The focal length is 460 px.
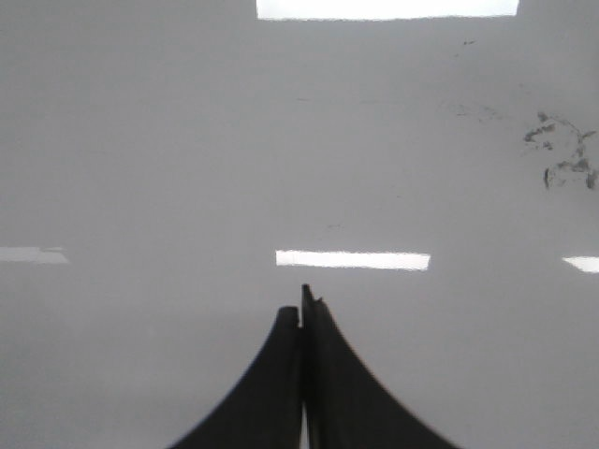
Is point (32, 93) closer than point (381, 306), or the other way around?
point (381, 306)

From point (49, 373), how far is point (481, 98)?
1.232 ft

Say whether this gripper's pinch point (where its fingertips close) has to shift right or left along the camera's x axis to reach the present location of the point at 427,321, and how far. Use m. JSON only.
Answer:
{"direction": "right", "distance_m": 0.089}

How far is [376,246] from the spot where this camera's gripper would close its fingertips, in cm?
22.8

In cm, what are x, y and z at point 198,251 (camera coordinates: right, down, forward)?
(-7.2, 2.8, 34.1)

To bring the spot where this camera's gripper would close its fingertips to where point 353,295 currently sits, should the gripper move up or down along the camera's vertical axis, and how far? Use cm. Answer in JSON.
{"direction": "down", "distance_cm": 2.7}

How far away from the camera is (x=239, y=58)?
363 millimetres

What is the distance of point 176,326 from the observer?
1.095 ft

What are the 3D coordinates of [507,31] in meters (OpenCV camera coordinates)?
(0.163, -0.141, 0.359)

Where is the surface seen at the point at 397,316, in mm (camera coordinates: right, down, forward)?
(72, 73, 329)

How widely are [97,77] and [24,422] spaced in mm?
260

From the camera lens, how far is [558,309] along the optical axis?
0.33m

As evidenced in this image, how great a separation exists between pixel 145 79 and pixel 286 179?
13.7 cm

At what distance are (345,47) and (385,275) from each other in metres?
0.18

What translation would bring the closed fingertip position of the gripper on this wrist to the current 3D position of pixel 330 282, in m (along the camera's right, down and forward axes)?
(0.022, 0.018, 0.218)

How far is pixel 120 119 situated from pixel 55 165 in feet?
0.20

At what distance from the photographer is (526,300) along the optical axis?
328mm

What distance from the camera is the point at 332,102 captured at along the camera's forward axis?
1.166 feet

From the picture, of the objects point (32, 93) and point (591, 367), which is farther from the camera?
point (32, 93)

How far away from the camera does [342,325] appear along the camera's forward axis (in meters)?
0.33

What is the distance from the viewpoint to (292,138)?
0.35 metres

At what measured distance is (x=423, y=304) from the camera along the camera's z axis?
330 mm

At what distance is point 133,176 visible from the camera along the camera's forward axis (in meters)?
0.35

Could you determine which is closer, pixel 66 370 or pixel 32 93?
pixel 66 370

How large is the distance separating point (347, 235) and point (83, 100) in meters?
0.23
